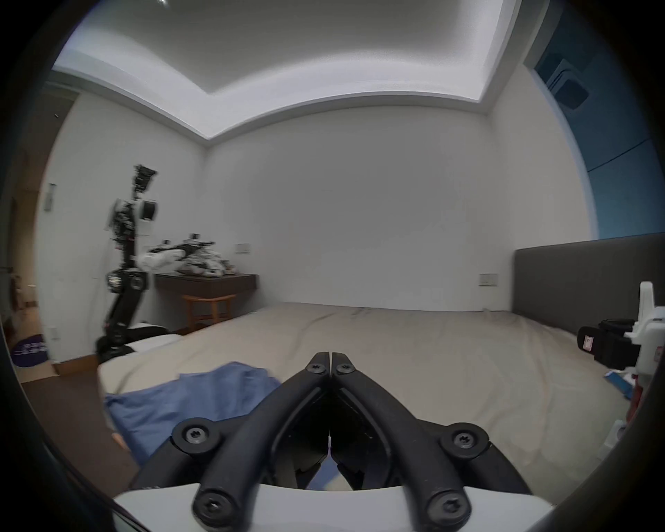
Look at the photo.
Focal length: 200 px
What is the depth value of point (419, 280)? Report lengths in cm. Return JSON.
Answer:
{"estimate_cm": 141.3}
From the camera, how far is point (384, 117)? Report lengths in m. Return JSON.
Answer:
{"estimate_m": 1.430}
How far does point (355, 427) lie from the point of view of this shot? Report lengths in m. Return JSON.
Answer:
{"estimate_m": 0.063}
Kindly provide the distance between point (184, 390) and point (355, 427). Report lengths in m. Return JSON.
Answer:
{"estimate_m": 0.555}
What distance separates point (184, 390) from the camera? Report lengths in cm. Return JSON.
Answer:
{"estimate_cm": 35.1}
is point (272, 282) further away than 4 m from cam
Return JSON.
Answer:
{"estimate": false}
